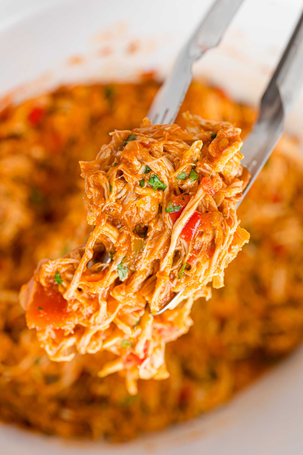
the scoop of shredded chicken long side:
4.1 inches.
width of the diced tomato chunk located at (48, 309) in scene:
0.7 inches.
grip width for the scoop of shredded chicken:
2.2 inches.
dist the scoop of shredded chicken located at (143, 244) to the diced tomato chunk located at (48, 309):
2.0 inches.
